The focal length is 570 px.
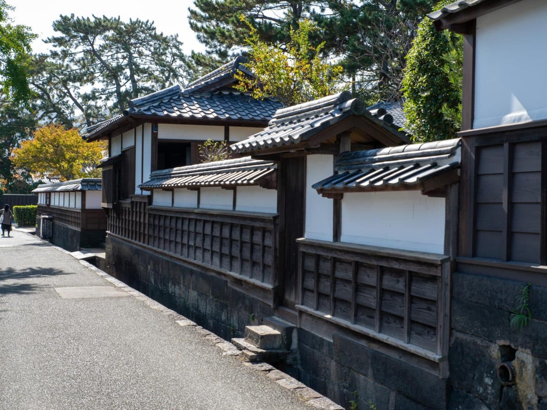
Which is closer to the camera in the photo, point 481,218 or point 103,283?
point 481,218

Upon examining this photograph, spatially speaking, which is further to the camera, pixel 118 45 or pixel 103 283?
pixel 118 45

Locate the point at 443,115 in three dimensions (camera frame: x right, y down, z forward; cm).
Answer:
(295, -156, 977)

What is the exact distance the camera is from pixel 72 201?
3175 cm

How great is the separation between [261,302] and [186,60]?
4272 cm

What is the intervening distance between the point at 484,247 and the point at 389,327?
171 centimetres

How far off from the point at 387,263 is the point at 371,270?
1.43 feet

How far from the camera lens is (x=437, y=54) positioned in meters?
9.88

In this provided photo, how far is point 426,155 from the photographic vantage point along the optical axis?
618 cm

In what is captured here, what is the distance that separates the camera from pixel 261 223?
400 inches

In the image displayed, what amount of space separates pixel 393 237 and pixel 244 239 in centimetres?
476

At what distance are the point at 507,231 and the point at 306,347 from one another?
4.24 meters

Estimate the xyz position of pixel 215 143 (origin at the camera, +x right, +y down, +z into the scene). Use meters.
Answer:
(-1.76, -1.88, 17.22)

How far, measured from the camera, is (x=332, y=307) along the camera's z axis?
775 cm

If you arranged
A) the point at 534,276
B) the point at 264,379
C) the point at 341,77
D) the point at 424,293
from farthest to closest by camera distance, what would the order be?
the point at 341,77
the point at 264,379
the point at 424,293
the point at 534,276

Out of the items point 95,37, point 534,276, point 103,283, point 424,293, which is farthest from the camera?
point 95,37

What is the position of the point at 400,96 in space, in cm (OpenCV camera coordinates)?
(427, -364, 1891)

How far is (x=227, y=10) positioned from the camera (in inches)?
1157

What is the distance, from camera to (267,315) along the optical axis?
32.8 feet

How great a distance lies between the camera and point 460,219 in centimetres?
568

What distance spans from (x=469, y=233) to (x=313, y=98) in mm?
10509

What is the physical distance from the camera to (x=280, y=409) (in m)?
6.39

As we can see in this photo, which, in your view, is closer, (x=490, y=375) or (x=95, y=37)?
(x=490, y=375)
